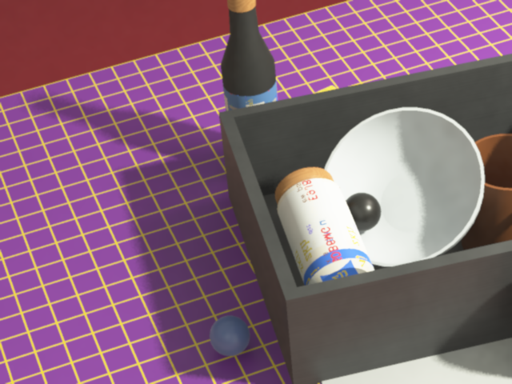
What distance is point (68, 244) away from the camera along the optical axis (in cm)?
144.9

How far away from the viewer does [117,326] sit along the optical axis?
1345mm

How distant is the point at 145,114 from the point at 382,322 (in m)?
0.517

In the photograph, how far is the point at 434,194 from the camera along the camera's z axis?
133.3 cm

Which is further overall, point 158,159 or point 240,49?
point 158,159

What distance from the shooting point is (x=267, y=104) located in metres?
1.416

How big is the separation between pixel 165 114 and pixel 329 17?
11.37 inches

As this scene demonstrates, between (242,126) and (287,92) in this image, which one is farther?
(287,92)

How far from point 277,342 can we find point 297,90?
1.411 ft

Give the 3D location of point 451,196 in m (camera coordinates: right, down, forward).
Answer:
(0.198, 0.004, 1.324)

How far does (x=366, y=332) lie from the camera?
1235 mm

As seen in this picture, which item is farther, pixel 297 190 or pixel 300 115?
pixel 300 115

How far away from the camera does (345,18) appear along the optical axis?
1.754 metres

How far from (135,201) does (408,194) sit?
33.1cm

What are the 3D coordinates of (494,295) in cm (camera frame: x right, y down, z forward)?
(22.7, 9.8, 124.4)

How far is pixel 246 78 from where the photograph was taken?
4.670 ft

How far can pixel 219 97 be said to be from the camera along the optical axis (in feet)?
5.378
